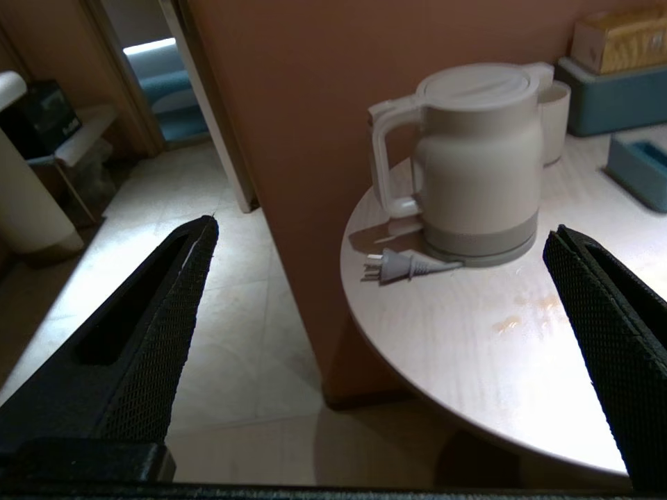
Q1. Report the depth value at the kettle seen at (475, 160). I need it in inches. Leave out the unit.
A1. 17.5

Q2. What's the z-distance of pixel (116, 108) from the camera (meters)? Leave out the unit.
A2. 2.649

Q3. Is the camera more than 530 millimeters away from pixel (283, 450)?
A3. Yes.

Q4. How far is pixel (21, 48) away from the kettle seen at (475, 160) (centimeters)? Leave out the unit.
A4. 282.1

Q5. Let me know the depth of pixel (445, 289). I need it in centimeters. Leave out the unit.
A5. 49.6

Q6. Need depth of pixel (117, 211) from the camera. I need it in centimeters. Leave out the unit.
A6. 244.3

